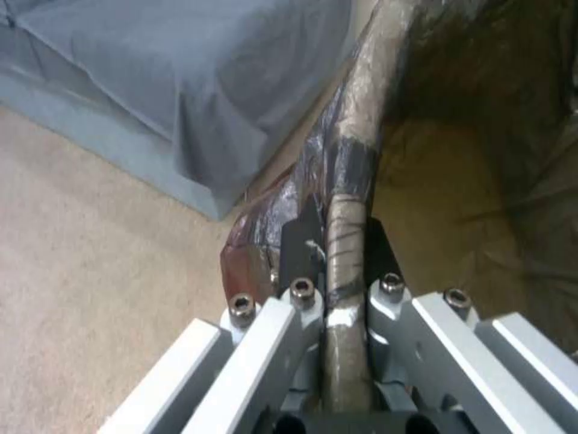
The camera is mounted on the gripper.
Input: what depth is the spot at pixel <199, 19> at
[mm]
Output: 536 millimetres.
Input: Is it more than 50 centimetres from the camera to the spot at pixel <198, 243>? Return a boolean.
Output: True
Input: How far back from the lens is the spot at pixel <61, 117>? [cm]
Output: 84.9 centimetres.
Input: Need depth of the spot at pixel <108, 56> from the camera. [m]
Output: 0.521 metres.
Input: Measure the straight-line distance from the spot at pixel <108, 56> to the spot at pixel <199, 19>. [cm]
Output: 17.0 centimetres.
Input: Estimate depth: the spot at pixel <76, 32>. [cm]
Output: 56.2 centimetres.
